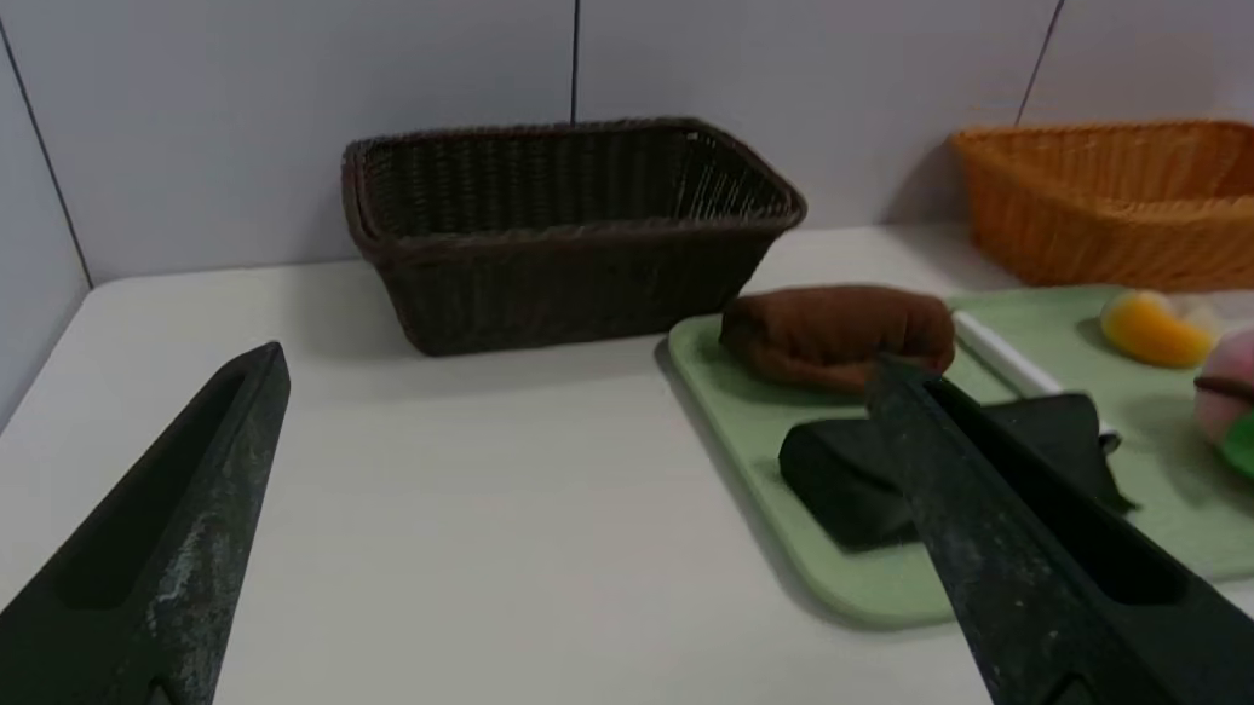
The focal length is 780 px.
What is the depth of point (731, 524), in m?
0.406
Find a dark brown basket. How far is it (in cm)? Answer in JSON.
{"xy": [550, 235], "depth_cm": 45.9}
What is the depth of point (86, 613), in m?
0.072
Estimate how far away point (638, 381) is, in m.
0.515
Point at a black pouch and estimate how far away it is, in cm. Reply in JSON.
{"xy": [835, 464], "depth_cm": 39.3}
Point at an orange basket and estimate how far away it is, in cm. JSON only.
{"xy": [1082, 223], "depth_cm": 54.8}
